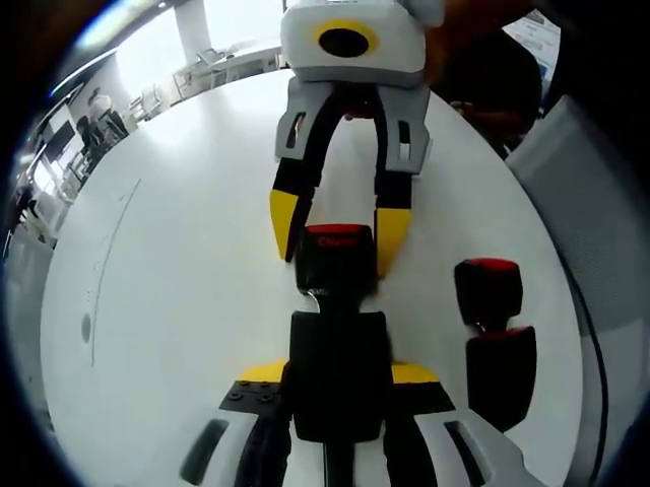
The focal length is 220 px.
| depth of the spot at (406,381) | 8.0 centimeters |
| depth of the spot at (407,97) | 10.3 centimeters |
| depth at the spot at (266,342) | 13.3 centimeters |
